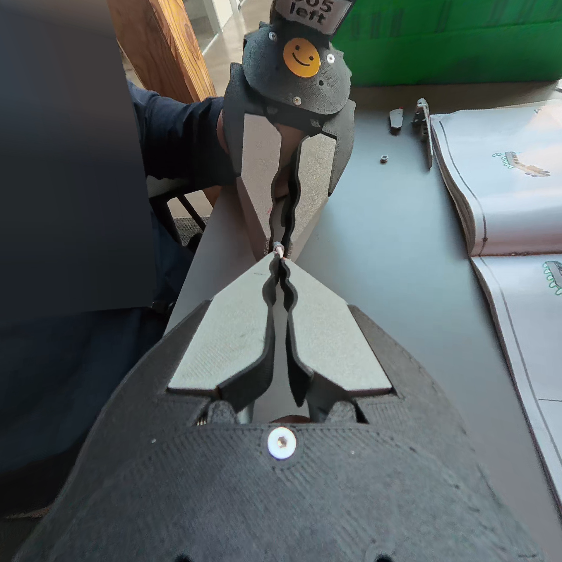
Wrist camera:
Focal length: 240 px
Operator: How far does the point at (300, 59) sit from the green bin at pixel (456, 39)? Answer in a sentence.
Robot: In the real scene, the green bin at pixel (456, 39) and the point at (300, 59) are separated by 9.5 inches, point to point.
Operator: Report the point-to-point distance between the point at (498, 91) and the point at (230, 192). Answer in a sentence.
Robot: A straight line from the point at (498, 91) to the point at (230, 192) would be 13.0 inches long.
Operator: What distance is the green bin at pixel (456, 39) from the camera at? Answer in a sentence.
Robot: The green bin at pixel (456, 39) lies at roughly 10.2 inches from the camera.
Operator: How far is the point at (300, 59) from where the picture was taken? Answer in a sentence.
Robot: Seen from the camera, the point at (300, 59) lies at a depth of 6.1 inches.
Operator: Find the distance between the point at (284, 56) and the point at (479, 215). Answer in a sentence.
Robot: The vector from the point at (284, 56) to the point at (479, 215) has a length of 6.9 inches.
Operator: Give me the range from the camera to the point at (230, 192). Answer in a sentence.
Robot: In this image, the depth of the point at (230, 192) is roughly 11.1 inches.
